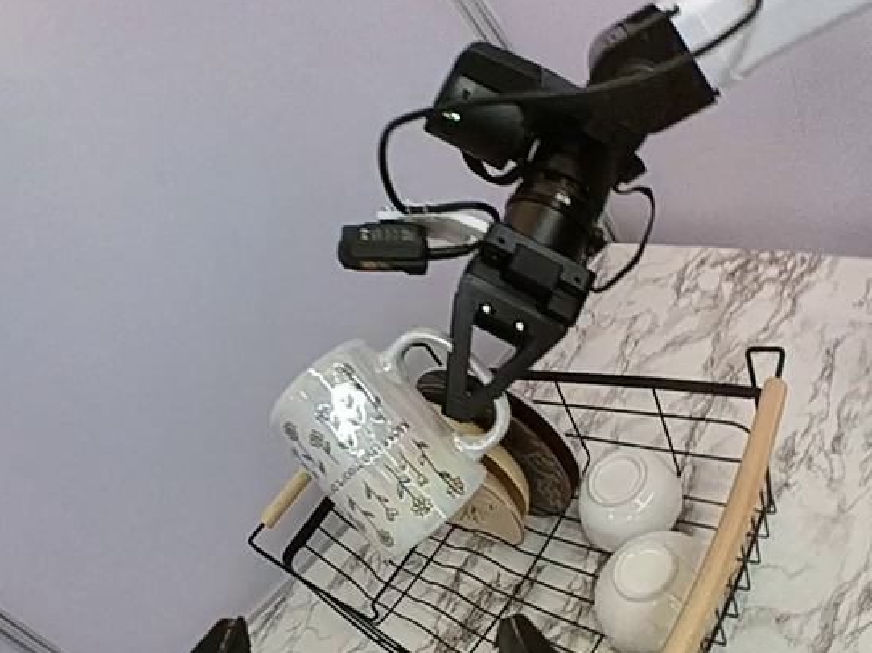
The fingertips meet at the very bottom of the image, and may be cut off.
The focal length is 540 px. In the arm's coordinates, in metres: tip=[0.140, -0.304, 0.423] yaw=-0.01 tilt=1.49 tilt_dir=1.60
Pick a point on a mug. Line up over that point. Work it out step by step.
Mug: at (398, 472)
Going straight down, the gripper lands: below the picture
Gap right in the picture ≈ -0.043 m
Gap up in the picture ≈ 0.176 m
Picture right, in the arm's axes = (cos(yaw), sin(yaw)) = (cos(-0.01), sin(-0.01)) = (1.000, -0.010)
Picture up, in the arm's axes = (-sin(yaw), cos(yaw)) = (0.010, 1.000)
Move = gap right × picture right + gap up × picture up = -0.043 × (1.000, -0.010) + 0.176 × (0.010, 1.000) = (-0.041, 0.176) m
Target = tip + move = (0.140, -0.304) + (-0.041, 0.176) = (0.099, -0.128) m
Distance to move = √((-0.041)² + 0.176²) = 0.181 m
Lined up before the move (within 0.02 m)? 0.181 ≥ 0.02, so no
